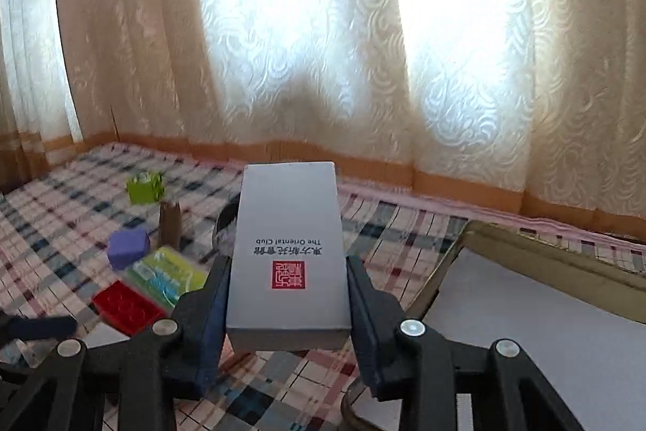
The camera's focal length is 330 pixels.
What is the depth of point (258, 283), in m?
0.106
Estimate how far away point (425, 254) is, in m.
0.290
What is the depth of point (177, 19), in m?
0.421
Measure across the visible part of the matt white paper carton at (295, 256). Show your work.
Physical span: about 3.9 cm
Endpoints: (232, 258), (344, 255)
Span in pixels = sqrt((344 - 232)^2 + (258 - 255)^2) = 112 px
